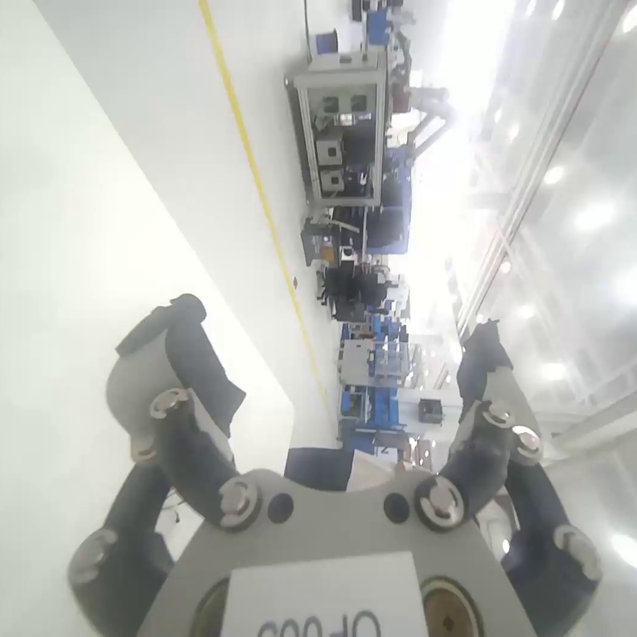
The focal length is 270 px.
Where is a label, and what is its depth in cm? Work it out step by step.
Location: (329, 598)
Edges: (227, 594), (420, 594)
Span in pixels = 420 − 227 = 193 px
Physical span ≈ 3.4 cm
Distance from the camera = focal length × physical span / span in pixels = 270 × 3.4 / 193 = 4.8 cm
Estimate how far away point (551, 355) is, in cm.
480.4
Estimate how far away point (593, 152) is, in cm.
389.9
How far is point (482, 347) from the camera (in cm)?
10.7
